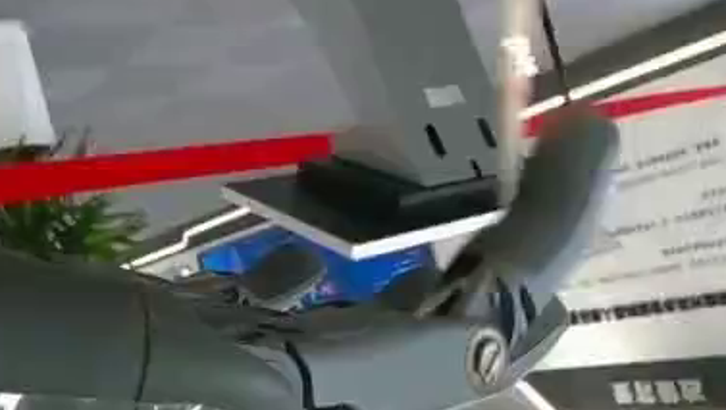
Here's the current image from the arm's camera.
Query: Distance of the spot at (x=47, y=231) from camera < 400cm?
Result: Yep.
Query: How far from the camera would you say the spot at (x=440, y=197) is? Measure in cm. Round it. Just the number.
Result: 107
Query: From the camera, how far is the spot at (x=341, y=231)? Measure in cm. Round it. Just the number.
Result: 98
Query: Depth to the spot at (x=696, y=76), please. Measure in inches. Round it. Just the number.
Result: 209
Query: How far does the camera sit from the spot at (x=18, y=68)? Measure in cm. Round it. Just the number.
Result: 274
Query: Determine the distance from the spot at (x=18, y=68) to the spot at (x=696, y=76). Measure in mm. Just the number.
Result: 4219
